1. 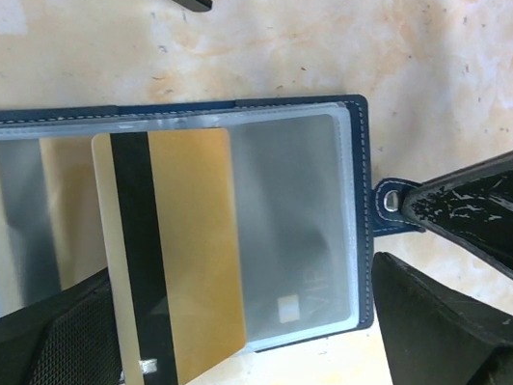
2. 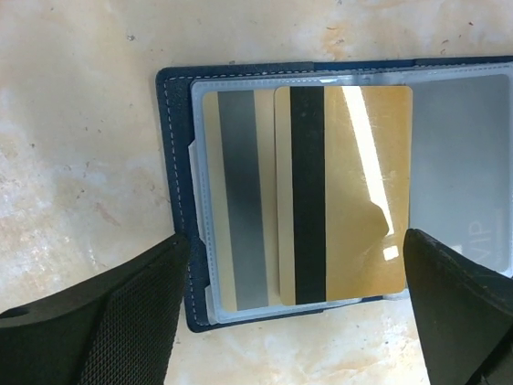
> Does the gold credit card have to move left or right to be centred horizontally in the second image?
left
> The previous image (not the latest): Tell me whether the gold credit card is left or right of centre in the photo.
left
